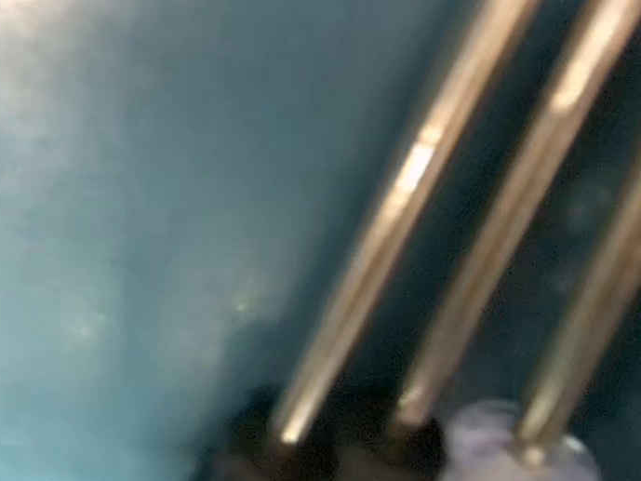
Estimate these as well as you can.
whether pixel x=277, y=26 is farther from the viewer than pixel x=193, y=461 No.
Identify the one closer to the camera: pixel x=156, y=91 or pixel x=28, y=425. Pixel x=156, y=91.
Along the viewing direction, how far away is pixel x=200, y=255? 8.7 cm.
